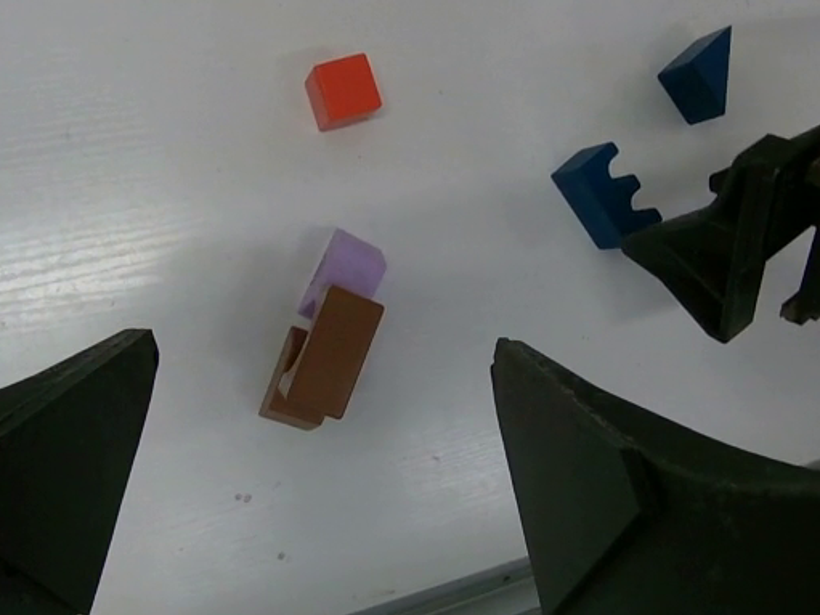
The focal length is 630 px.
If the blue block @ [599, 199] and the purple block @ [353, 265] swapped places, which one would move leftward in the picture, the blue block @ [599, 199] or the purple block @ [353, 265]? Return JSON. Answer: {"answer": "the blue block"}
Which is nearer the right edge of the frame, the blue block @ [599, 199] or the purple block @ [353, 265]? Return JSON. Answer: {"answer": "the blue block"}
